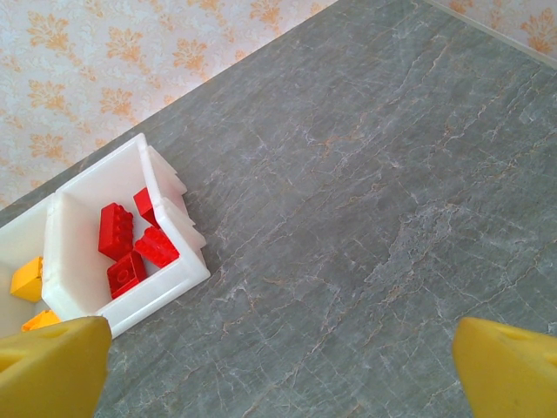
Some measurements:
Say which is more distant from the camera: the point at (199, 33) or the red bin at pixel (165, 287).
the point at (199, 33)

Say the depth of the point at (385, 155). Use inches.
about 13.0 in

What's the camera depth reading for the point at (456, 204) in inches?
about 10.9 in

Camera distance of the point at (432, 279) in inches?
about 9.9 in

